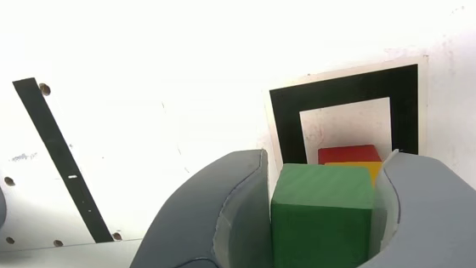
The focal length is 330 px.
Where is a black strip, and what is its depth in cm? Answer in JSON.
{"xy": [61, 157], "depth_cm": 27.2}
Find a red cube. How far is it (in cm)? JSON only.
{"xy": [348, 154], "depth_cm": 22.9}
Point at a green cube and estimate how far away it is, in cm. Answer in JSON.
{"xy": [322, 221], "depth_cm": 11.1}
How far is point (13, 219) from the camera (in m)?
0.308
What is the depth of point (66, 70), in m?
0.239
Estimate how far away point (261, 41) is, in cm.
21.6
